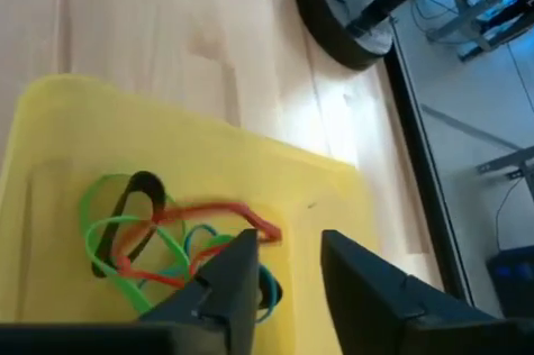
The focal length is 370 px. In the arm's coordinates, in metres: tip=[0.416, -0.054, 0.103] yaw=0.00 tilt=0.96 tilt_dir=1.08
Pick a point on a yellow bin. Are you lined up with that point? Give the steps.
Yellow bin: pixel (42, 155)
Going straight down, the gripper lands at: (164, 300)
Error right in the image ≈ -0.072 m
Error up in the image ≈ 0.062 m
Image right, in the arm's axes = (cos(yaw), sin(yaw)) = (cos(0.00), sin(0.00)) = (1.000, 0.000)
Image up, in the arm's axes = (-sin(yaw), cos(yaw)) = (0.000, 1.000)
Move = error right × image right + error up × image up = -0.072 × (1.000, 0.000) + 0.062 × (0.000, 1.000) = (-0.072, 0.062) m
Goal = tip + move = (0.416, -0.054) + (-0.072, 0.062) = (0.344, 0.008) m
Distance to move = √((-0.072)² + 0.062²) = 0.095 m
Lined up (within 0.02 m)? 0.095 ≥ 0.02, so no
